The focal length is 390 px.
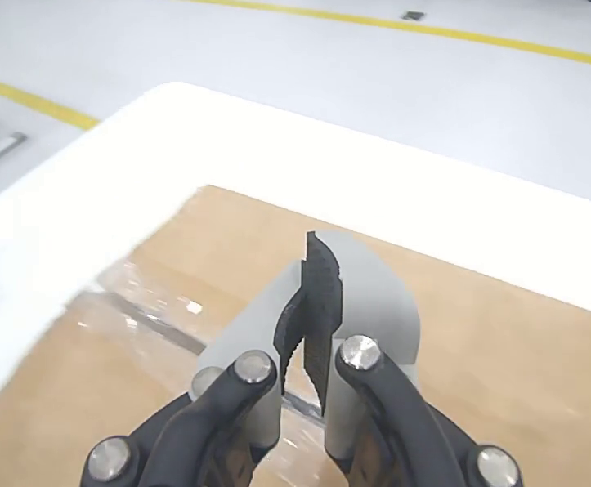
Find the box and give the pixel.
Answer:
[499,369]

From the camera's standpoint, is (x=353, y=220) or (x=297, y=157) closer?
(x=353, y=220)

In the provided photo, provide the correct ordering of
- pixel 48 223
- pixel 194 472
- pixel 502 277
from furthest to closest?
pixel 48 223 → pixel 502 277 → pixel 194 472

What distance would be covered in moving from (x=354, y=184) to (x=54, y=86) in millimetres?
2389

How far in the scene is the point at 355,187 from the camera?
53.5 centimetres

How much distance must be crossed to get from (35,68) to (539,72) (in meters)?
2.81

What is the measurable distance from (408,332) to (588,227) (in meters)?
0.46

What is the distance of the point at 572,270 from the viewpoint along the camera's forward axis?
400mm

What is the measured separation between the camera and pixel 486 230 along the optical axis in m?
0.46

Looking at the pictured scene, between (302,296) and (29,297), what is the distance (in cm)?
51.8

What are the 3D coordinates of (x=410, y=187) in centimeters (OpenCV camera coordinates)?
(14.8, -7.3, 51.9)

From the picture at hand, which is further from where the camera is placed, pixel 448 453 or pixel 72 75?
pixel 72 75

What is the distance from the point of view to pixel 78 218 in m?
0.58

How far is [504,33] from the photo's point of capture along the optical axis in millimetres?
1924

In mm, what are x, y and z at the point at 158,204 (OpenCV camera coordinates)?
(-201, -54, 574)

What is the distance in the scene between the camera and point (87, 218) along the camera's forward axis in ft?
1.90

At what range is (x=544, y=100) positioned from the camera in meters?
1.55

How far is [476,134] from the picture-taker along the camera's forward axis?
1.48 meters
